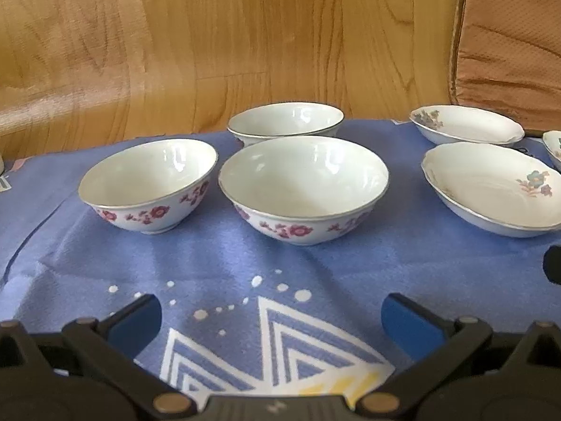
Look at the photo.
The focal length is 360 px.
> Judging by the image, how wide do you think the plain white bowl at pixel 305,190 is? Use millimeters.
In reality, the plain white bowl at pixel 305,190 is 83 mm wide.
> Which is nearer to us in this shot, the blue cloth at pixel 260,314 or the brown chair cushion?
Between the blue cloth at pixel 260,314 and the brown chair cushion, the one closer to the camera is the blue cloth.
